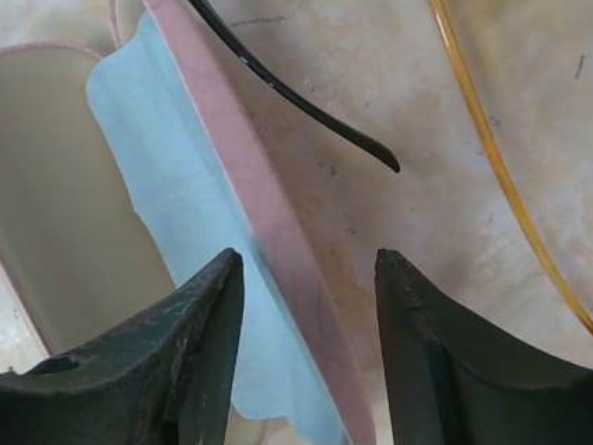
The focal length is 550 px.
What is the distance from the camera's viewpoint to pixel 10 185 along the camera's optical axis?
0.585 feet

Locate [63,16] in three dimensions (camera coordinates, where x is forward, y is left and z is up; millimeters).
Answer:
(196, 84, 74)

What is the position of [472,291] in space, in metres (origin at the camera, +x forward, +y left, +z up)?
(0.188, -0.061, -0.024)

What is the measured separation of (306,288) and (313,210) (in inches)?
2.01

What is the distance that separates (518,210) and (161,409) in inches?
5.58

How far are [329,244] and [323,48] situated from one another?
0.221 feet

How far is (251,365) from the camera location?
199 mm

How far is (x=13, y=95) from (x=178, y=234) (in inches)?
2.72

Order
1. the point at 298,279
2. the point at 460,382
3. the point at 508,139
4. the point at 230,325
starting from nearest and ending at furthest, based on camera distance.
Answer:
the point at 460,382, the point at 230,325, the point at 298,279, the point at 508,139

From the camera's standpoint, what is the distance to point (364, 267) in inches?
7.66

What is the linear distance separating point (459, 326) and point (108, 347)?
5.6 cm

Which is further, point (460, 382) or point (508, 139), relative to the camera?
point (508, 139)

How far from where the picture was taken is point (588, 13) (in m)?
0.158

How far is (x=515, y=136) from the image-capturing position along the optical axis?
0.171 metres

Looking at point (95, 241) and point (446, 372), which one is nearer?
point (446, 372)

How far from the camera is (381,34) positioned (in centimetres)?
17.3

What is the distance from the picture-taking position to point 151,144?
0.184m

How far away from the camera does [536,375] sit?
2.61 inches

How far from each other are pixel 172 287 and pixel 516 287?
12.4 centimetres

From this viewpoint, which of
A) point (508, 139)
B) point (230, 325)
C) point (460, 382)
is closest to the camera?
point (460, 382)

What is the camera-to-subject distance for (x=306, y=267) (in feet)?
0.484

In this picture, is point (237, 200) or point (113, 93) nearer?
point (237, 200)

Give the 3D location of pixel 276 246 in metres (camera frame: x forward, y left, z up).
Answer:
(0.144, 0.005, -0.006)
